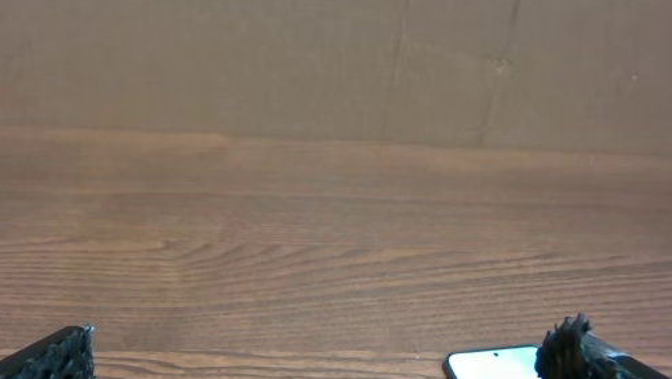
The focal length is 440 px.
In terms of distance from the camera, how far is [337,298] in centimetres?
35.0

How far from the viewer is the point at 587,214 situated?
20.23 inches

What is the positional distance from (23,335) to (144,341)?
8.2cm

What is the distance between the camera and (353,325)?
32.7cm

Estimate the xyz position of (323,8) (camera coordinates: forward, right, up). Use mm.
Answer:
(552, -16, 226)

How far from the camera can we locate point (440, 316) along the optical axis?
347mm

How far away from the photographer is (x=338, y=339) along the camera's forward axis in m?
0.314

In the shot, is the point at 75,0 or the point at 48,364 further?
the point at 75,0

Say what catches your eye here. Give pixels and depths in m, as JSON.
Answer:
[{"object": "brown cardboard wall", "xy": [304, 33], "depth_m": 0.563}]

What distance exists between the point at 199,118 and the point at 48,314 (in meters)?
0.353

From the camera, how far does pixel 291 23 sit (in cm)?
55.6

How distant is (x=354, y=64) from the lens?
0.589 metres

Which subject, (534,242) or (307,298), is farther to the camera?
(534,242)

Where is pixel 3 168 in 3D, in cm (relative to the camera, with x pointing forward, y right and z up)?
(46.5, -37.3, 2.4)

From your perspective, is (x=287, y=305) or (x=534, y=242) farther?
(x=534, y=242)

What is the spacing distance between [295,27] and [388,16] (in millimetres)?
119

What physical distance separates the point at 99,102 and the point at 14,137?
11.3cm

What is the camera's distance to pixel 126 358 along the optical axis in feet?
0.908
